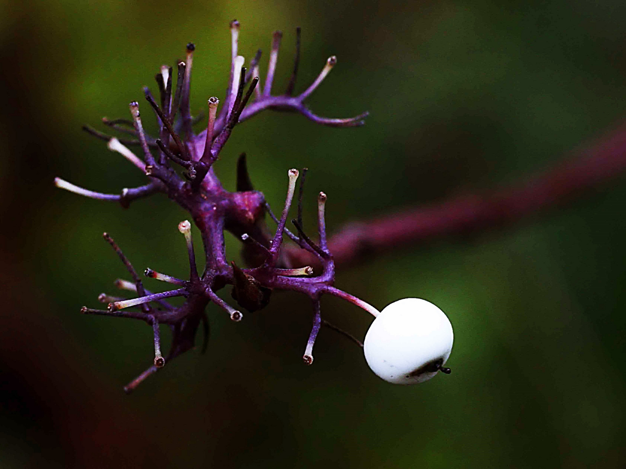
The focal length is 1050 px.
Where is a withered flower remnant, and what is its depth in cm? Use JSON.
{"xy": [218, 205], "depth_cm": 8.8}
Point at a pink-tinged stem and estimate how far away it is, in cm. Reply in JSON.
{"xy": [352, 300], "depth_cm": 8.3}
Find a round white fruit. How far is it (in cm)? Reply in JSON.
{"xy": [409, 341], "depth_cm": 8.0}
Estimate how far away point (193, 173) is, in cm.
8.5
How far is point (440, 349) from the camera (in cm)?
8.1
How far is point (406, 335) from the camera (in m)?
0.080
